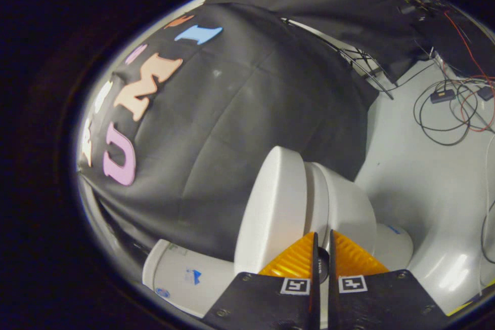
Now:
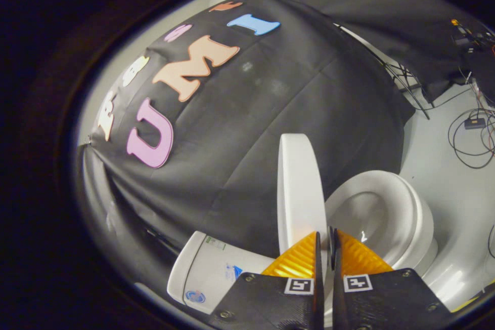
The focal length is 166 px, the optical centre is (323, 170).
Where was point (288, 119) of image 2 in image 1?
[230, 121]
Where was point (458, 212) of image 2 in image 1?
[434, 199]
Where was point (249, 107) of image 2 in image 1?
[193, 115]
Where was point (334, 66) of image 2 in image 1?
[273, 59]
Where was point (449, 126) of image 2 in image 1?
[414, 103]
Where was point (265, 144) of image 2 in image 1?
[209, 149]
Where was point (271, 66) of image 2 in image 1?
[211, 71]
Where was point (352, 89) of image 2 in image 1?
[293, 79]
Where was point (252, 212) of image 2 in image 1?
[213, 219]
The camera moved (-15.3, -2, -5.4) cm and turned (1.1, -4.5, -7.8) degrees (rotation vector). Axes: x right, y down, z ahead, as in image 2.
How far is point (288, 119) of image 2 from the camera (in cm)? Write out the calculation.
Same point in image 1: (230, 121)
Lens distortion: too large to triangulate
Estimated depth ≈ 64.3 cm
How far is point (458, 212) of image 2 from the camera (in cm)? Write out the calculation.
Same point in image 1: (434, 199)
Lens distortion: too large to triangulate
Estimated depth ≈ 47.2 cm
